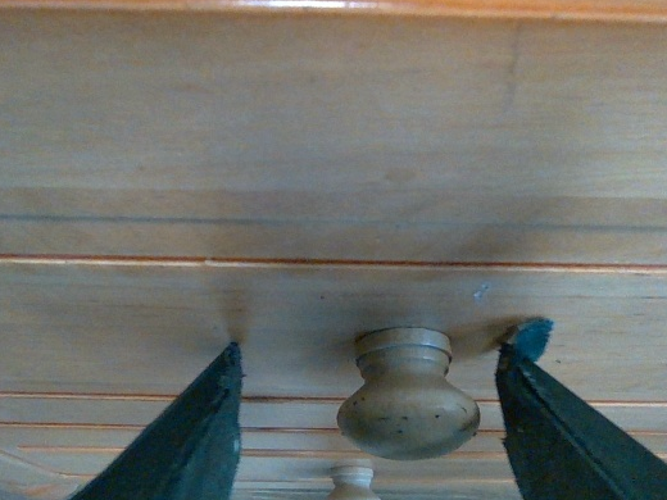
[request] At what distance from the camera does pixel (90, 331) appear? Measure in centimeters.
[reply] Roughly 9.3 cm from the viewpoint.
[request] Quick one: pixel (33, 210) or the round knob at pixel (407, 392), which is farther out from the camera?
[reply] The round knob at pixel (407, 392) sits farther back.
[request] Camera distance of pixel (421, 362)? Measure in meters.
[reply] Maybe 0.091 m.
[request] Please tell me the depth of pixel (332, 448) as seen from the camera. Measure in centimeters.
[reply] 18.4 cm from the camera.
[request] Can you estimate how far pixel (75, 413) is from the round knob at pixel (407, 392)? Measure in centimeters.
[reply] I get 10.7 cm.
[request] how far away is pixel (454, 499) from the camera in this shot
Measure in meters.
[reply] About 0.388 m from the camera.
